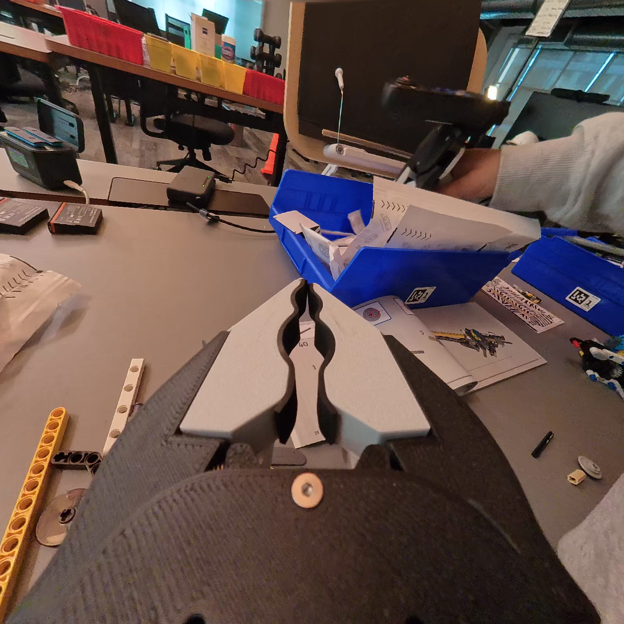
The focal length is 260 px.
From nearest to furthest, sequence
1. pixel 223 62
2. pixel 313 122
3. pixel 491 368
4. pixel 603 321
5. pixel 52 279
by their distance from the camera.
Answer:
pixel 52 279, pixel 491 368, pixel 313 122, pixel 603 321, pixel 223 62

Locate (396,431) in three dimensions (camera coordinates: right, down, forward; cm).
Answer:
(2.1, 2.9, 6.5)

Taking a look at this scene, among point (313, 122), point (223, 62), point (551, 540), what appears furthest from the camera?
point (223, 62)

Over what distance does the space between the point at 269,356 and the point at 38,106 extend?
539mm

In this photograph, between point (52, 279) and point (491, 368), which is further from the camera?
point (491, 368)

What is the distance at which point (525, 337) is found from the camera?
395 mm

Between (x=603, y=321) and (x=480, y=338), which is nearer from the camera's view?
(x=480, y=338)

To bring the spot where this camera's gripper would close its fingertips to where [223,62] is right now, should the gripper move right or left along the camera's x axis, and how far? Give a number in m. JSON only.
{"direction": "left", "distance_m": 0.417}

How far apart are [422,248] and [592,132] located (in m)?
0.198

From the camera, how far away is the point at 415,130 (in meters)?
0.416

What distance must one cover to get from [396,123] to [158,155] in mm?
2993

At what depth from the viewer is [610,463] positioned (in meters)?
0.257

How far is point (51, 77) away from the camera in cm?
121.8

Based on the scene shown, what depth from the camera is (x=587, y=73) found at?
4805 mm

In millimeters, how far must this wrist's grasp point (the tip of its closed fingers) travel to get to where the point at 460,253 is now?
234

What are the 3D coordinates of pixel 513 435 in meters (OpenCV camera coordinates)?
(0.195, 0.119, 0.252)

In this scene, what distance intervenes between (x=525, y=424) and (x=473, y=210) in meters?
0.228

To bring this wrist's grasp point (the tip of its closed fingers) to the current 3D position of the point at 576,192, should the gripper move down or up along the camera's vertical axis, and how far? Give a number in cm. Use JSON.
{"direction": "up", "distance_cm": 11.1}

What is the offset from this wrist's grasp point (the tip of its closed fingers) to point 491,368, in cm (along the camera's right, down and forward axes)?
(21.9, 8.3, 16.7)

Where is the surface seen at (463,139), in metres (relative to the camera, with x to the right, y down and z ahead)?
(0.165, -0.187, 0.284)

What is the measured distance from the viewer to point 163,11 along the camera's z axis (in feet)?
16.225

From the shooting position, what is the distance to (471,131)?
283mm

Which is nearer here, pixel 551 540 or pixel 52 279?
pixel 551 540

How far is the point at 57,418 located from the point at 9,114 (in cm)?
383.4

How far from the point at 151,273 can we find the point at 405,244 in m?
0.278

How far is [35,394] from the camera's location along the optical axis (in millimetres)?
174

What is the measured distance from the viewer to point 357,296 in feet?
0.975
